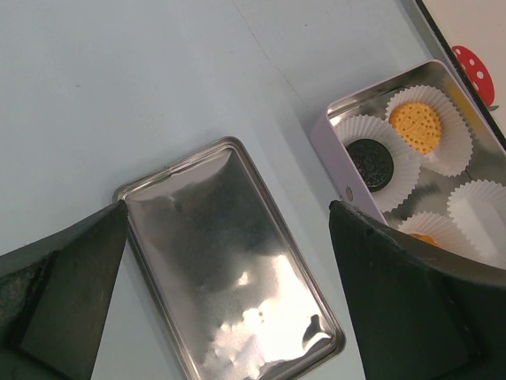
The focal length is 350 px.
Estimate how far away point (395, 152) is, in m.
0.293
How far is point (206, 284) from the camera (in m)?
0.273
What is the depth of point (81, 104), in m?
0.310
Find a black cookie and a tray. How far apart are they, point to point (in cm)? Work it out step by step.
Black cookie: at (372, 158), depth: about 29.5 cm
Tray: at (241, 304), depth: about 27.0 cm
Difference in the image plane: about 16.1 cm
Depth difference = 29.5 - 27.0 = 2.5 cm
Distance = sqrt(difference in the image plane^2 + depth difference^2) = sqrt(16.1^2 + 2.5^2) = 16.3 cm
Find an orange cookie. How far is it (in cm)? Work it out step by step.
Pixel: (416, 120)
Edges: (399, 105), (437, 142)
Size in the image = sqrt((437 - 399)^2 + (142 - 105)^2) = 53 px
Actual size: about 4.7 cm
Depth = focal length * actual size / size in the image = 350 * 4.7 / 53 = 31.0 cm
